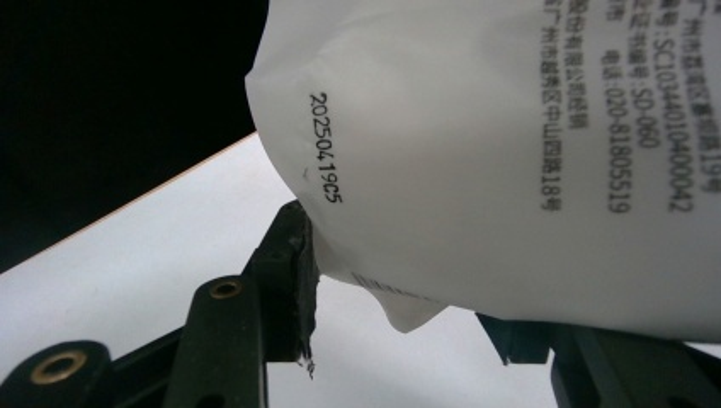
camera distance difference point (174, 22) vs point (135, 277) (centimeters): 63
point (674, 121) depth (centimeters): 5
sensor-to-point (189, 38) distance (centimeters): 94
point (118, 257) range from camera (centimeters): 30
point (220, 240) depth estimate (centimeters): 29
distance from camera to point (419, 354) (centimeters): 18
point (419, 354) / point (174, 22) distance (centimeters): 101
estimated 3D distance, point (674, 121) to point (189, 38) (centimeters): 109
